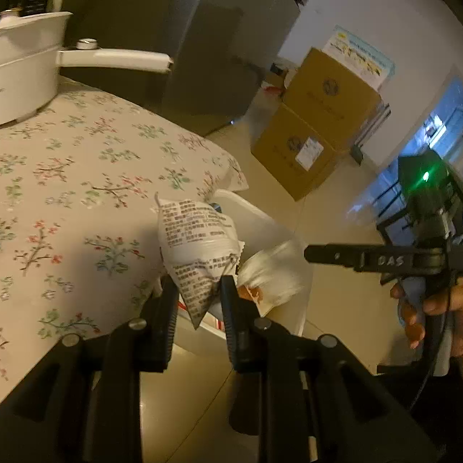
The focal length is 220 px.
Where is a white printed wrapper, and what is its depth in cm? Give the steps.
Pixel: (201, 248)
Edge pixels: (166, 269), (236, 235)
Span in pixels = √((236 − 166)² + (269 − 235)²) = 78 px
Real span ≈ 4.9 cm
Depth = focal length × real span ÷ span in pixels = 220 × 4.9 ÷ 78 = 13.8 cm
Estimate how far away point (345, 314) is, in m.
0.667
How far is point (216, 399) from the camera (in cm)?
39.8
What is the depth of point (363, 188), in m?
1.487
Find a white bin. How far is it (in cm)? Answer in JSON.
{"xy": [259, 231], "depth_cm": 39.5}
